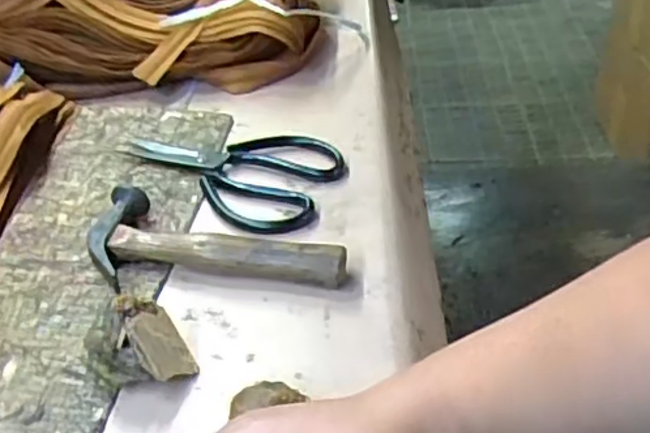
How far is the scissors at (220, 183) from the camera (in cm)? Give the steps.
Opposite edges: (128, 154), (335, 147)
Actual span across the line of sight ≈ 18.6 cm
Span in pixels = √((335 − 128)² + (154 − 147)²) = 207 px
Focal length ≈ 750 px
Depth = focal length × actual span ÷ span in pixels = 750 × 18.6 ÷ 207 = 67.4 cm
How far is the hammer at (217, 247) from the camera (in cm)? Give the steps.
Opposite edges: (87, 248), (344, 247)
Actual span across the line of sight ≈ 19.6 cm
Span in pixels = √((344 − 87)² + (248 − 247)²) = 257 px
Depth = focal length × actual span ÷ span in pixels = 750 × 19.6 ÷ 257 = 57.2 cm
